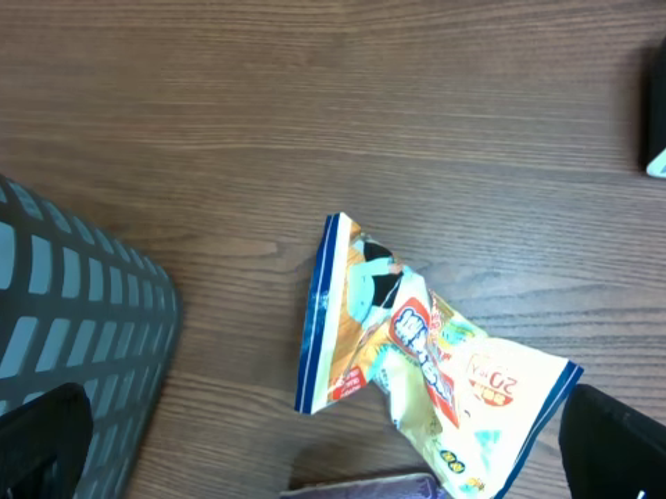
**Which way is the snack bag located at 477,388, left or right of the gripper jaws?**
Going by the photo, right.

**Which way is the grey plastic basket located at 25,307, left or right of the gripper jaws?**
Going by the photo, left.

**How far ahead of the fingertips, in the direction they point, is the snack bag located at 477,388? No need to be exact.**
Around 17 centimetres forward.

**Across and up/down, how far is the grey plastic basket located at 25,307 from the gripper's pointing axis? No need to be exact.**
You'd move 12 centimetres left and 3 centimetres down.

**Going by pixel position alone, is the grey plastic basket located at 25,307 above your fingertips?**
Yes.

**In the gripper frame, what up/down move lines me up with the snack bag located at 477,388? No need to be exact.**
Go 15 centimetres down.

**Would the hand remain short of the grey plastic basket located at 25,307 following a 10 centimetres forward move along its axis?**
no

